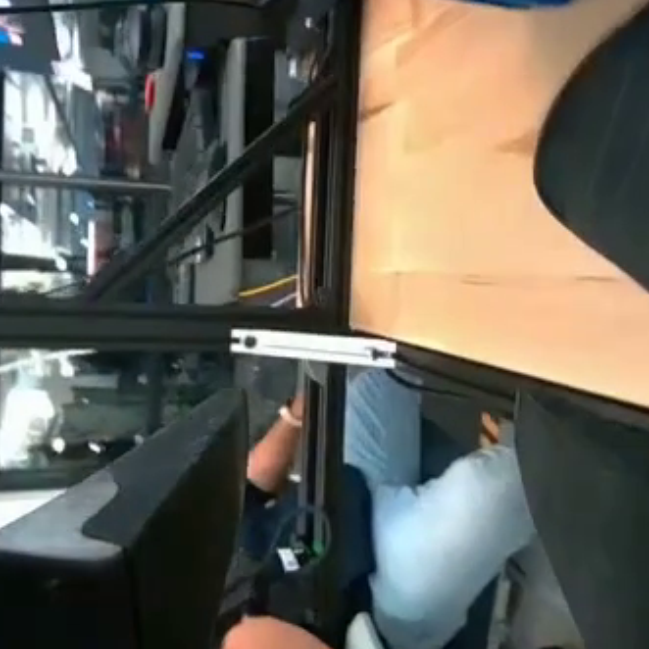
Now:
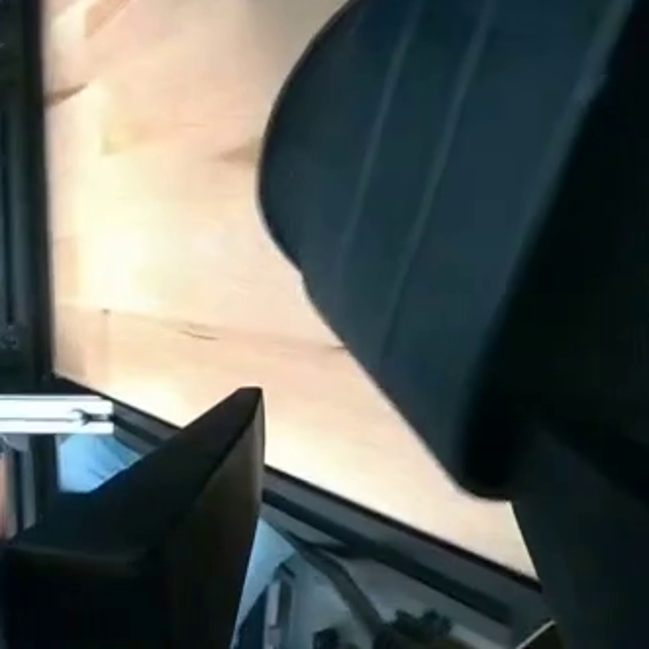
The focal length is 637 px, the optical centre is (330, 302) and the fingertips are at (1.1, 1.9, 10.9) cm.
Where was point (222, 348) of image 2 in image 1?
[494, 290]
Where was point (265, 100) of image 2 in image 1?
[541, 104]
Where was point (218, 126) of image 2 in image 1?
[499, 127]
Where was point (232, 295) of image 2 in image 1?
[504, 249]
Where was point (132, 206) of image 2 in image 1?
[425, 191]
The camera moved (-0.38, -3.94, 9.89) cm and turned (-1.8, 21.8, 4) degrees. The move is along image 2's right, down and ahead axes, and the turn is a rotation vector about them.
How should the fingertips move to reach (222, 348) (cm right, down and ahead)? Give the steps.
In image 1: (494, 290)
Lens distortion: small
Without the rotation = (494, 290) rotated by (1.8, -21.8, -4) degrees = (246, 268)
Shift in y = 268 − 348 = -80 px
Pixels from centre = 268 − 302 = -34 px
Depth = (focal length × move down − pixels from centre × move ahead) ÷ shift = (637 × (-3.94) − (-34) × 9.89) ÷ (-80) = (-2509.78 − (-336.26)) ÷ (-80) = -2173.52 ÷ (-80) = 27.2 cm
Right of the camera = (x − centre x) × depth ÷ focal length = (222 − 330) × 27.2 ÷ 637 = -4.6 cm
Down from the camera = (y − centre y) × depth ÷ focal length = (348 − 302) × 27.2 ÷ 637 = 2.0 cm
From the fingertips = (right, down, depth) − fingertips = (-4.6, 2.0, 27.2) − (1.1, 1.9, 10.9) = (-5.7, 0.1, 16.3) cm
Would closing now pinch that exact spot? no
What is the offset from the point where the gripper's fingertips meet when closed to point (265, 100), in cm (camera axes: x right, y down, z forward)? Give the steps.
In image 1: (541, 104)
Lens distortion: small, but the shift is too small to rely on once the turn is undone
Depth ≈ 23.3 cm
Right of the camera = (x − centre x) × depth ÷ focal length = (265 − 330) × 23.3 ÷ 637 = -2.4 cm
Down from the camera = (y − centre y) × depth ÷ focal length = (100 − 302) × 23.3 ÷ 637 = -7.4 cm
From the fingertips = (right, down, depth) − fingertips = (-2.4, -7.4, 23.3) − (1.1, 1.9, 10.9) = (-3.5, -9.3, 12.4) cm
Would closing now pinch that exact spot? no
